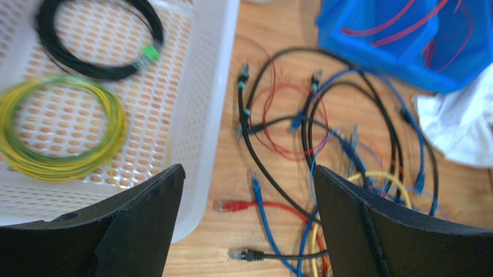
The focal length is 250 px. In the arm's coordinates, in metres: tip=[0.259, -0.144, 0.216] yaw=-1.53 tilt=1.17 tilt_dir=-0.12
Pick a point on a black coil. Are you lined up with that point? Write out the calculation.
Black coil: pixel (107, 74)
Where the gripper would land if it went straight down: (197, 192)
Error right in the image ≈ -0.123 m
Error up in the image ≈ 0.140 m
Image right, in the arm's axes = (cos(yaw), sin(yaw)) = (cos(-1.53), sin(-1.53)) = (0.041, -0.999)
Image up, in the arm's axes = (-sin(yaw), cos(yaw)) = (0.999, 0.041)
Move = error right * image right + error up * image up = -0.123 * (0.041, -0.999) + 0.140 * (0.999, 0.041) = (0.135, 0.129) m
Goal = tip + move = (0.259, -0.144) + (0.135, 0.129) = (0.394, -0.015) m
Distance to move = sqrt(0.135^2 + 0.129^2) = 0.187 m
Lined up (within 0.02 m)? 0.187 >= 0.02, so no
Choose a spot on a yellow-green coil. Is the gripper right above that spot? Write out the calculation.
Yellow-green coil: pixel (116, 124)
Where the gripper would land if it went straight down: (197, 192)
Error right in the image ≈ -0.105 m
Error up in the image ≈ 0.075 m
Image right, in the arm's axes = (cos(yaw), sin(yaw)) = (cos(-1.53), sin(-1.53)) = (0.041, -0.999)
Image up, in the arm's axes = (-sin(yaw), cos(yaw)) = (0.999, 0.041)
Move = error right * image right + error up * image up = -0.105 * (0.041, -0.999) + 0.075 * (0.999, 0.041) = (0.071, 0.108) m
Goal = tip + move = (0.259, -0.144) + (0.071, 0.108) = (0.330, -0.036) m
Distance to move = sqrt(0.071^2 + 0.108^2) = 0.129 m
Lined up (within 0.02 m)? 0.129 >= 0.02, so no
